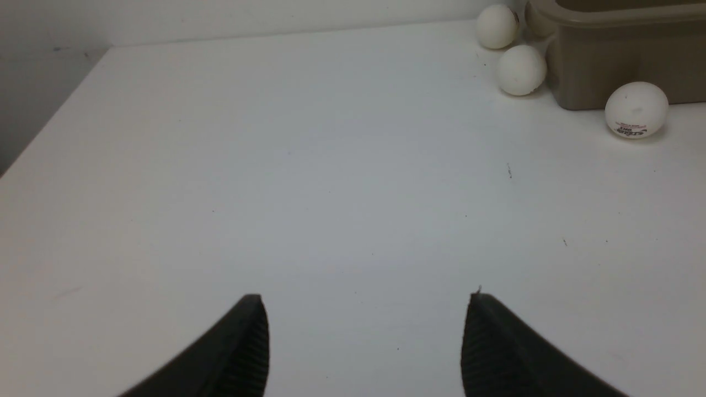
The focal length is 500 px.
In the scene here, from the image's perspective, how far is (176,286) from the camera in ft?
0.993

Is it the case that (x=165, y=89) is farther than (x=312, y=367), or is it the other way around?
(x=165, y=89)

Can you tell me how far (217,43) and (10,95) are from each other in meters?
0.289

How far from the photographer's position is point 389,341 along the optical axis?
0.263 meters

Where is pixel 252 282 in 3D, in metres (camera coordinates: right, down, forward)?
(-0.062, 0.047, 0.300)

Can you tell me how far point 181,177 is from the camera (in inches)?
15.12

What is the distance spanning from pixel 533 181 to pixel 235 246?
208 mm

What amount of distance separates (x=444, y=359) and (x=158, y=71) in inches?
16.95

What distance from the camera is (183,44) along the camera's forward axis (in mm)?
571

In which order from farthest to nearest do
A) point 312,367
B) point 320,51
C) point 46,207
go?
point 320,51, point 46,207, point 312,367

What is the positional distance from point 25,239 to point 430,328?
0.282 metres

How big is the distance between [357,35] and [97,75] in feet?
0.919

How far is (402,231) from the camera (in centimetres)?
32.2

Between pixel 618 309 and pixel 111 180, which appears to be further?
pixel 111 180

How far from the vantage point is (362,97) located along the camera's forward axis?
0.450 metres

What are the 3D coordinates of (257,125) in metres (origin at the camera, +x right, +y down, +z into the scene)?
(-0.085, -0.069, 0.430)

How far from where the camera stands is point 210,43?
1.859ft

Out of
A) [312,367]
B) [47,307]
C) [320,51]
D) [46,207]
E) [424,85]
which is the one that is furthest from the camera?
[320,51]

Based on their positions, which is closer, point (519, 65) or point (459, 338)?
point (459, 338)

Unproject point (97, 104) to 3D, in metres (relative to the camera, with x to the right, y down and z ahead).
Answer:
(-0.247, -0.096, 0.480)

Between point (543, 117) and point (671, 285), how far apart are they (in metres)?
0.174

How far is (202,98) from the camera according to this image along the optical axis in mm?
473

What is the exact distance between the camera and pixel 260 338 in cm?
10.7
